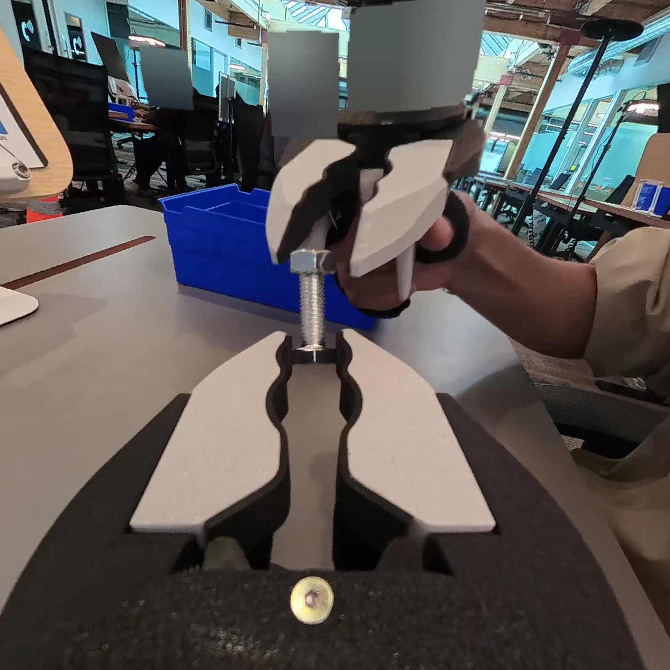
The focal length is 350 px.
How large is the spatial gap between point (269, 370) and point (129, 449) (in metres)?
0.04

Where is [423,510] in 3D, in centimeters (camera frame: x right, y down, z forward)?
(1.6, 3.4, 6.4)

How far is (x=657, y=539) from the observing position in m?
0.25

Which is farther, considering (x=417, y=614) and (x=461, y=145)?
(x=461, y=145)

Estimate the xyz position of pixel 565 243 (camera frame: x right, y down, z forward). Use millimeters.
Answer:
(2597, -1002, 4162)

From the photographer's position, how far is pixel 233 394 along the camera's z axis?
91 mm

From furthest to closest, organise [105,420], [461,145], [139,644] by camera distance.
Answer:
[105,420]
[461,145]
[139,644]

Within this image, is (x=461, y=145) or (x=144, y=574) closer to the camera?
(x=144, y=574)

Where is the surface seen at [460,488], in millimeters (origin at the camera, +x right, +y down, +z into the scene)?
(25, 31, 68)

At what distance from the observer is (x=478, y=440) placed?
80 mm

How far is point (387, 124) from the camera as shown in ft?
0.60

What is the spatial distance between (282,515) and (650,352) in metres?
0.42

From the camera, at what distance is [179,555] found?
0.05 metres

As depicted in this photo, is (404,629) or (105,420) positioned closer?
(404,629)

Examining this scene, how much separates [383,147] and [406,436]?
0.16 meters

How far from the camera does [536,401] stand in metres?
0.37

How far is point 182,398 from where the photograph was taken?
0.292ft

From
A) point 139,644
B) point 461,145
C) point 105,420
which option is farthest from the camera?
point 105,420

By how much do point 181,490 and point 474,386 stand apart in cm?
35.8

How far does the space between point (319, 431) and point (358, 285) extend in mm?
119

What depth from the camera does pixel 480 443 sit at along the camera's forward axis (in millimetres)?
79

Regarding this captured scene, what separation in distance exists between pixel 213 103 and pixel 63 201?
1.69 meters

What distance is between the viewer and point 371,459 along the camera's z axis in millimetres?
74
